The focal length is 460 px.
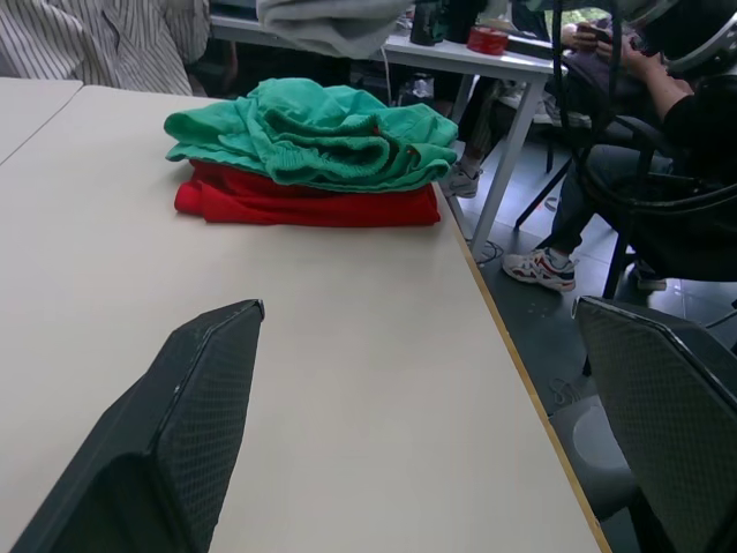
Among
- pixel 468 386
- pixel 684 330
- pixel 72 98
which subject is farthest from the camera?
pixel 72 98

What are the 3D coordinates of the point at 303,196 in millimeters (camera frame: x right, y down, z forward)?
(-51, -63, 359)

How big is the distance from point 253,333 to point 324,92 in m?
0.413

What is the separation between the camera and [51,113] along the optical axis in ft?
1.510

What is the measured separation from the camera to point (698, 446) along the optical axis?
0.065 m

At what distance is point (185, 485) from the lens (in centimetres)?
6.1

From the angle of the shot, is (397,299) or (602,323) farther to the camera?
(397,299)

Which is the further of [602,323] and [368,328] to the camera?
[368,328]

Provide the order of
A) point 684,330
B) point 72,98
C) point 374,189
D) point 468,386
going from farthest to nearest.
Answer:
point 72,98 > point 374,189 > point 468,386 > point 684,330

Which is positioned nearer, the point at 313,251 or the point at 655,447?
the point at 655,447

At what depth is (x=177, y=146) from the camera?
0.395 meters

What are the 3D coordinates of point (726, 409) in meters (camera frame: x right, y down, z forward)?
(0.048, 0.018, 0.060)

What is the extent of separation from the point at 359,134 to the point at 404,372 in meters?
0.210

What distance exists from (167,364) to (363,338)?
207mm

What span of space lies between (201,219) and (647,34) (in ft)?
1.174

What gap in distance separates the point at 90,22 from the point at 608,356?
932 mm

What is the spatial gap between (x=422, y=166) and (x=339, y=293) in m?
0.122

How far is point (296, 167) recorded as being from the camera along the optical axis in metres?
0.326

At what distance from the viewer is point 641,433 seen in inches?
3.05

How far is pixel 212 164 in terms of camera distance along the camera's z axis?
0.378 m

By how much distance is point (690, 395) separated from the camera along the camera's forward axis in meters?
0.066

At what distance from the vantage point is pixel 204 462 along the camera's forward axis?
0.218 feet

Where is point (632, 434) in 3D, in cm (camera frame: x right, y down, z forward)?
(4.7, 2.8, 8.0)
